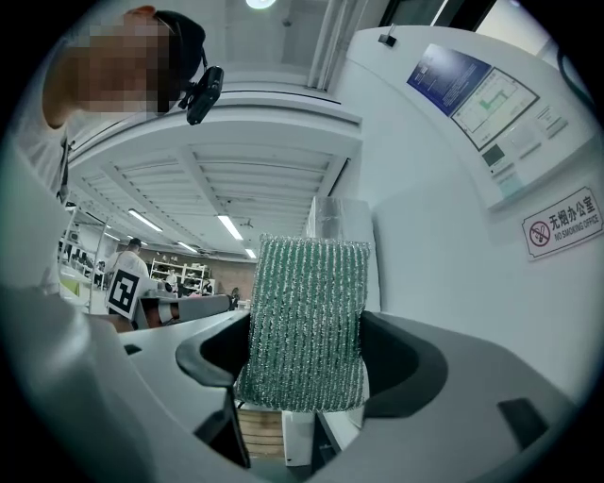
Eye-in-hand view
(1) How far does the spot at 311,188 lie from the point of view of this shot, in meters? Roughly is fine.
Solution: around 2.1 m
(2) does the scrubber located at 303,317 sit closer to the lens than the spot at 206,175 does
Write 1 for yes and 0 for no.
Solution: 1
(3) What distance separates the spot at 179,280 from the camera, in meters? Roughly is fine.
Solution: around 4.0 m
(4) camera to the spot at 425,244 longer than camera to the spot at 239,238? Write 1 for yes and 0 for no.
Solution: 0
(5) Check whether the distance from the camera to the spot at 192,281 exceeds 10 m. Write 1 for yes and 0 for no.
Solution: 0
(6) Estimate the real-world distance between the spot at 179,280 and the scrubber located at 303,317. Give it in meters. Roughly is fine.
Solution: around 6.0 m
